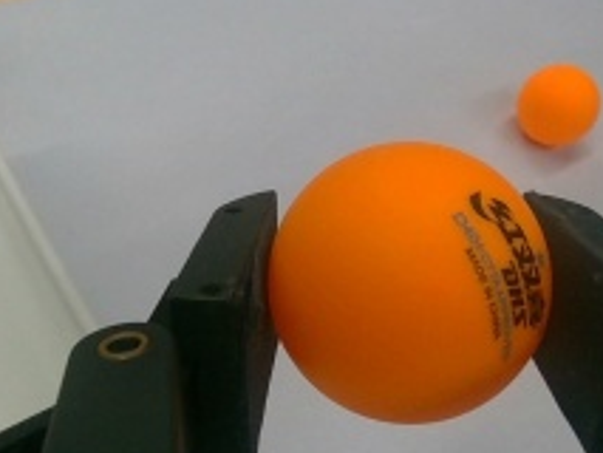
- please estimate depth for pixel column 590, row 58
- 36.1cm
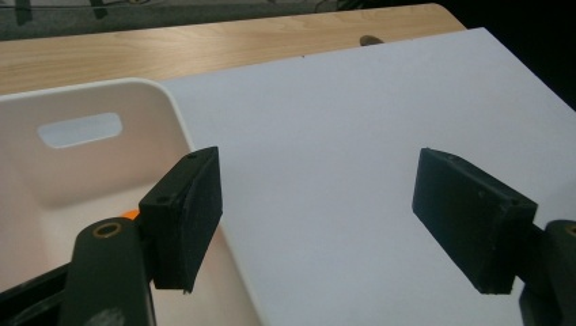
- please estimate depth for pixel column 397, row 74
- 39.3cm
